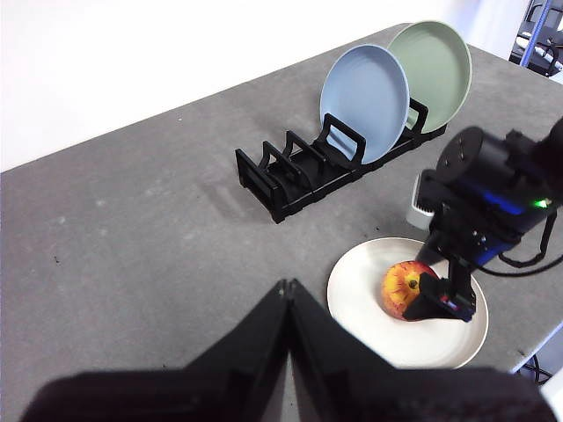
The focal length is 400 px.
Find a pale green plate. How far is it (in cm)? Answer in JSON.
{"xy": [440, 61], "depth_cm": 72.0}
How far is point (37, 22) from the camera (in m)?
0.641
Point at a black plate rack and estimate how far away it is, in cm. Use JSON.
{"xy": [300, 170], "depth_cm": 65.5}
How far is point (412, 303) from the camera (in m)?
0.479
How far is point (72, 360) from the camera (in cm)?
50.1
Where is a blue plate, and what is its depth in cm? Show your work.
Position in the image: (365, 101)
Edges: (346, 122), (400, 66)
Size in pixels = sqrt((400 - 346)**2 + (122 - 66)**2) = 78 px
Actual size ~ 13.4 cm
Depth = focal length * actual size / size in pixels = 400 * 13.4 / 78 = 68.7 cm
